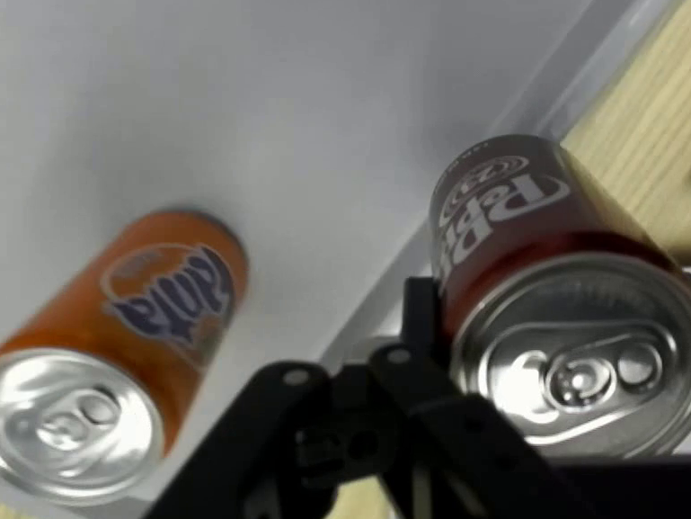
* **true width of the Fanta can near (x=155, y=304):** 2 inches
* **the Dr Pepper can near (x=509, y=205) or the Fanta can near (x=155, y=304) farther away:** the Fanta can
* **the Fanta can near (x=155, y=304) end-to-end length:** 4 inches
